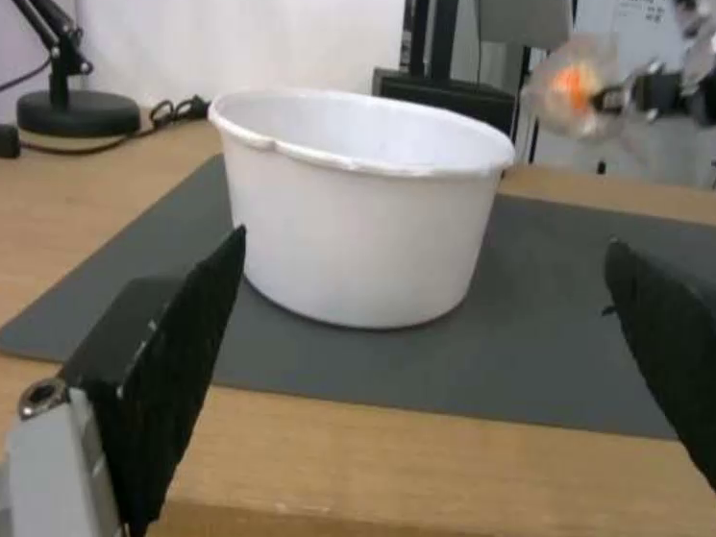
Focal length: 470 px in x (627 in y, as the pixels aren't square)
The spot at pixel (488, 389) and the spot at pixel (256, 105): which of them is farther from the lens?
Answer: The spot at pixel (256, 105).
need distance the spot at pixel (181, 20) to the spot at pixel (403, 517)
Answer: 0.750 metres.
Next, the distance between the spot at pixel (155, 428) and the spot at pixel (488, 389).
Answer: 0.220 metres.
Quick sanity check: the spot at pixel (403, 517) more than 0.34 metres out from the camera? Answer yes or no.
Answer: No.
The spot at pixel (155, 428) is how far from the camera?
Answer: 0.090 metres.
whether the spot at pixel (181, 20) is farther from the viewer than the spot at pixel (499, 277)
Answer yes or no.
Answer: Yes.
